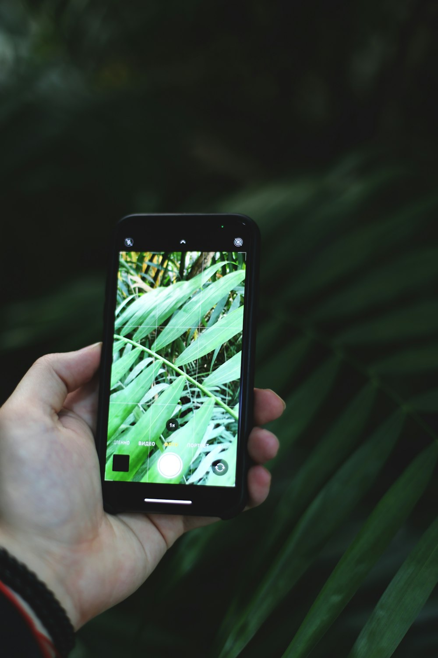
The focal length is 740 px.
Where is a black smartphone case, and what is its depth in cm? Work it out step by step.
Pixel: (245, 376)
Opposite edges: (177, 513), (196, 213)
Span in pixels = √((196 − 177)² + (513 − 213)²) = 301 px
True span ≈ 14.7 cm
Distance from the camera = focal length × true span ÷ span in pixels = 740 × 14.7 ÷ 301 = 36.1 cm
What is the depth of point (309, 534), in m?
0.313
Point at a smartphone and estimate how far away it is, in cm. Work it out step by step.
Pixel: (178, 364)
Opposite edges: (170, 511), (188, 216)
Span in pixels = √((188 − 170)² + (511 − 216)²) = 296 px
True span ≈ 14.6 cm
Distance from the camera = focal length × true span ÷ span in pixels = 740 × 14.6 ÷ 296 = 36.5 cm
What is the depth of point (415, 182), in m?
0.439
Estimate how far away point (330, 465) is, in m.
0.335
